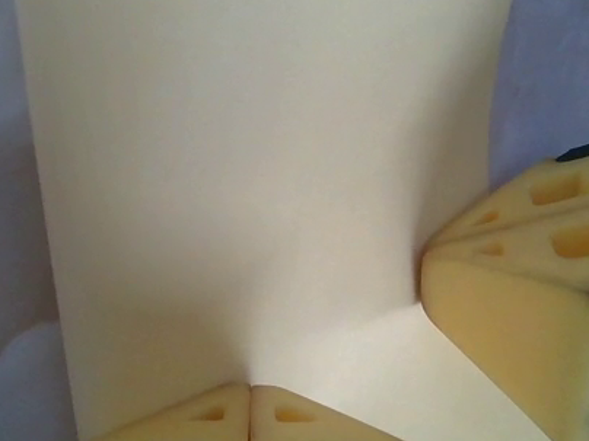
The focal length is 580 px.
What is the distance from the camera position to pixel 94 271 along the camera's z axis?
0.074m

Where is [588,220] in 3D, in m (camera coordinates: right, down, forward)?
(0.050, 0.000, 0.101)

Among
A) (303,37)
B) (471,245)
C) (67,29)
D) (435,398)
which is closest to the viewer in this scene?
(67,29)

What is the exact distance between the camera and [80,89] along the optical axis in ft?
0.225

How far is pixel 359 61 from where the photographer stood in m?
0.098

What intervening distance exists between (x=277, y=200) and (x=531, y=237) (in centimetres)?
4.6

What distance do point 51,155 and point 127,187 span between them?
1.1cm

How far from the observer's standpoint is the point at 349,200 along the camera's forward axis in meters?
0.102

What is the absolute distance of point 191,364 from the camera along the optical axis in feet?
0.287

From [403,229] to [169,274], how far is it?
0.050 m

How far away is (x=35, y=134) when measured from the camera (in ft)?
0.217

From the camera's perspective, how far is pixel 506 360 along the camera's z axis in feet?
0.344

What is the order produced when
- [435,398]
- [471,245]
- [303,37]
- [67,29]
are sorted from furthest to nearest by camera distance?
1. [435,398]
2. [471,245]
3. [303,37]
4. [67,29]

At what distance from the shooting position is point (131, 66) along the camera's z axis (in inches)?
2.84

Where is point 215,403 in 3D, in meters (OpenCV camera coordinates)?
(-0.012, 0.027, 0.084)

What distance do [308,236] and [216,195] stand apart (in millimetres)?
20

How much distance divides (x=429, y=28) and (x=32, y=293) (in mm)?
82

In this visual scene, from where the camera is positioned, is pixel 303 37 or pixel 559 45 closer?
pixel 303 37

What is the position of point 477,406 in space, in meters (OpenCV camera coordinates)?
(0.044, 0.045, 0.142)

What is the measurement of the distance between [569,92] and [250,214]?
0.316 feet

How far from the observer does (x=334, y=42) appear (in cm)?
9.3

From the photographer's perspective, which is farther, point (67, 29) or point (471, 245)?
point (471, 245)

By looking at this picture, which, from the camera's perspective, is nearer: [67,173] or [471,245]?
[67,173]
